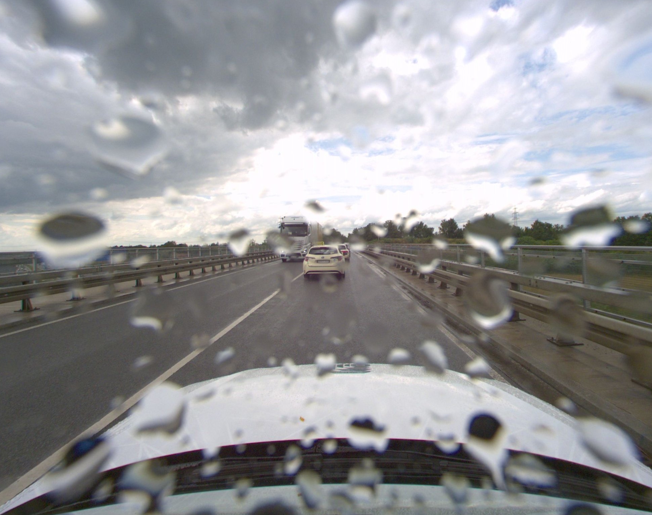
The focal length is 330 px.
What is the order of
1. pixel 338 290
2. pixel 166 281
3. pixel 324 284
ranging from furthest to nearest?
pixel 166 281, pixel 324 284, pixel 338 290

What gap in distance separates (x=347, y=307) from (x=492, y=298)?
10.2 ft

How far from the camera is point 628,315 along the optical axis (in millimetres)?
31098

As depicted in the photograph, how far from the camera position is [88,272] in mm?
9490

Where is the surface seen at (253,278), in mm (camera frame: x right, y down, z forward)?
(-3109, 890, 14272)

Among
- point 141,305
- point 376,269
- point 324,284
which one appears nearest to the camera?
point 141,305

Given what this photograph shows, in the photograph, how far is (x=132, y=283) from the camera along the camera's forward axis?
13048 millimetres

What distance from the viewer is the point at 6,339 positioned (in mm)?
5571

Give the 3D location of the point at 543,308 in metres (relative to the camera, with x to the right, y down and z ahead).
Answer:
(2.97, 0.68, 4.35)

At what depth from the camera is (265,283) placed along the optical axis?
12320 millimetres

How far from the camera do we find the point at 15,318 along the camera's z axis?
700cm

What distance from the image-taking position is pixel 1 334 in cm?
606

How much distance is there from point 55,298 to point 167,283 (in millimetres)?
3397

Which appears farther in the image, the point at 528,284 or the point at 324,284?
the point at 324,284

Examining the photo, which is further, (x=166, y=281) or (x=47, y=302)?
(x=166, y=281)

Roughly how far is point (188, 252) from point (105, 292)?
1212 cm

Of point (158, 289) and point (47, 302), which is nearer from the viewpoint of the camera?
point (47, 302)

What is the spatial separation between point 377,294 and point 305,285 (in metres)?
4.48

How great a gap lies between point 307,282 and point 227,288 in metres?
3.11

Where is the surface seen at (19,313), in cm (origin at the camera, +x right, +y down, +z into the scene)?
(-668, 119, 748)

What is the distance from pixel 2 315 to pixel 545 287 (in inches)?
411

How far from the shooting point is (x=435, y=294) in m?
8.62

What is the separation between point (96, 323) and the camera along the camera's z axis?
6.65 metres
